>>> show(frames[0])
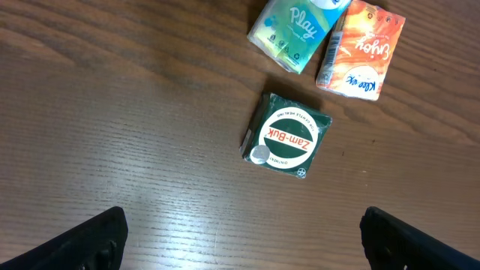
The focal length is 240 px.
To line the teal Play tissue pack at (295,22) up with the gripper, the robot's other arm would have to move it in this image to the left.
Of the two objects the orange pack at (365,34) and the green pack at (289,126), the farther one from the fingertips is the orange pack.
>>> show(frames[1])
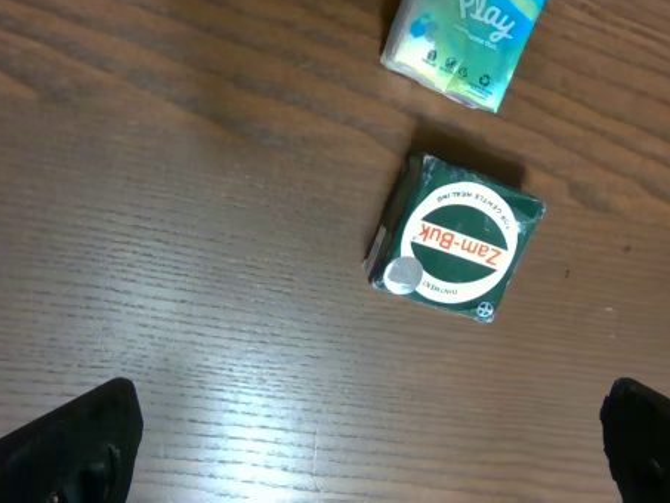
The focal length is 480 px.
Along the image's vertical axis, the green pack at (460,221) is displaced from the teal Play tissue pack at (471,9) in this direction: down.
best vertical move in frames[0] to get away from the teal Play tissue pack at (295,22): down
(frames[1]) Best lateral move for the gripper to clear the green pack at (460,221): left.
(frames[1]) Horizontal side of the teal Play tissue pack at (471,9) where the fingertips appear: left
